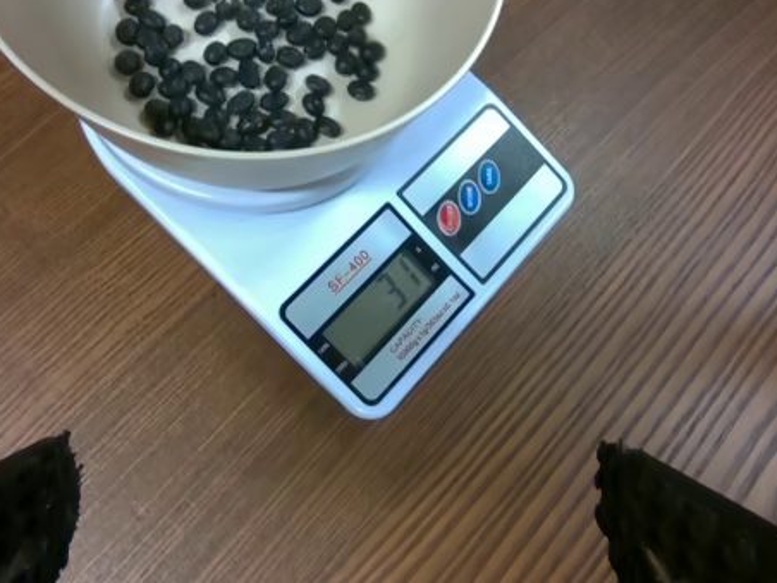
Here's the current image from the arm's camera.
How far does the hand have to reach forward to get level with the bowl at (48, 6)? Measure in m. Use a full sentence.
Ignoring sideways offset, the bowl at (48, 6) is ahead of the fingertips along the gripper's pointing direction by 0.143 m.
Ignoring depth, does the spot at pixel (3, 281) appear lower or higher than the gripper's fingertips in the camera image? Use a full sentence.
The spot at pixel (3, 281) is higher in the camera image.
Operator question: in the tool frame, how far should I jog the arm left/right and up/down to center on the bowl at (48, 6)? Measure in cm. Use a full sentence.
The in-plane displacement from the gripper axis to the bowl at (48, 6) amounts to 10.5 cm to the left and 7.2 cm up.
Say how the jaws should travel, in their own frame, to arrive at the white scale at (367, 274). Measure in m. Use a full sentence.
Measured from the fingertips in the gripper frame, the white scale at (367, 274) lies 0.007 m to the right, 0.031 m down and 0.140 m forward.
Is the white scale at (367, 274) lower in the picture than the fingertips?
No.
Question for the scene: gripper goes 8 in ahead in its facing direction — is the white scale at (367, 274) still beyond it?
no
